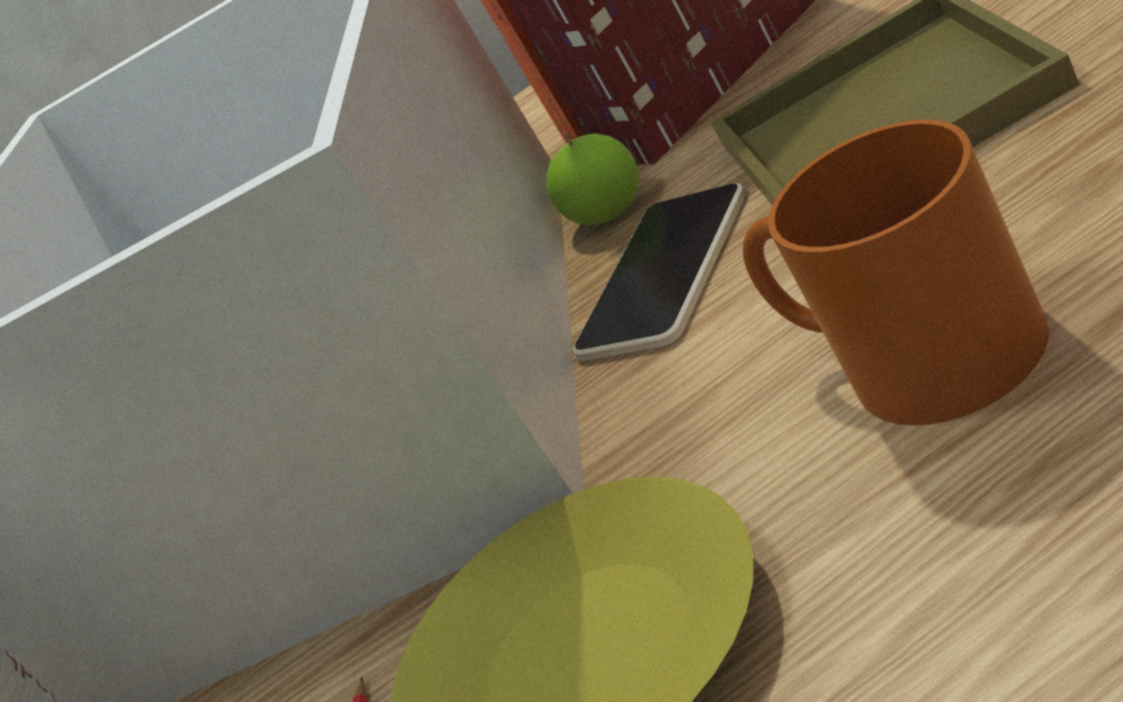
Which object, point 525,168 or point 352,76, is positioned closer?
point 352,76

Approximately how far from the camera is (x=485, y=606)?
0.65 meters

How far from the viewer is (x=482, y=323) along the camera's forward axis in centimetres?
67.2

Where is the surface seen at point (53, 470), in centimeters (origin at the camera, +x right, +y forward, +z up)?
(-23.7, 66.6, -5.6)

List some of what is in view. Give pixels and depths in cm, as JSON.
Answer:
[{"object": "mug", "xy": [908, 285], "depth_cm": 57.0}, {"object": "tray", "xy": [897, 84], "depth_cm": 86.2}]

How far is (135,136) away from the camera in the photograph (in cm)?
99.5

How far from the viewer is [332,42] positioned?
0.96 meters

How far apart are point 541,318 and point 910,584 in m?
0.30

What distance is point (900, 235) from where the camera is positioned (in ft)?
1.83

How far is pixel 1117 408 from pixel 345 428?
33.4 centimetres

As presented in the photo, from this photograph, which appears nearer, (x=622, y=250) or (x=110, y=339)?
(x=110, y=339)

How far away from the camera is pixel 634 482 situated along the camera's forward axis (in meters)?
0.65

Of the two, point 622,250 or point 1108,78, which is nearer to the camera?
point 1108,78

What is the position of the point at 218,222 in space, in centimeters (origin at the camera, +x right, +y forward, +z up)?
(-14.5, 60.3, 5.4)

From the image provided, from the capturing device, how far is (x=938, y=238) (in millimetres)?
562

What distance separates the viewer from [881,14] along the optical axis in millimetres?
958

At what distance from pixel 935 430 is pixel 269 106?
1.845 ft

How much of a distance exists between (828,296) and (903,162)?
0.08 m
